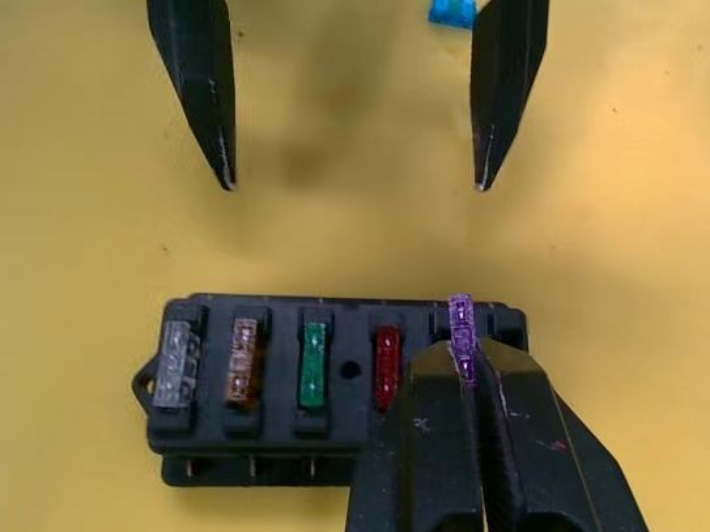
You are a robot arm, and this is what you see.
<question>How far back from the lens is the green fuse at x=310, y=366? No need to be exact.</question>
<answer>115 mm</answer>
<question>what depth is the purple fuse at x=462, y=327 at
No need to be exact.</question>
<answer>104 mm</answer>
<question>Roughly how long would you say the grey fuse at x=175, y=364 is? No need to be exact.</question>
<answer>20 mm</answer>
<question>Depth to the red fuse at x=387, y=366, please. No need to be exact.</question>
<answer>118 mm</answer>
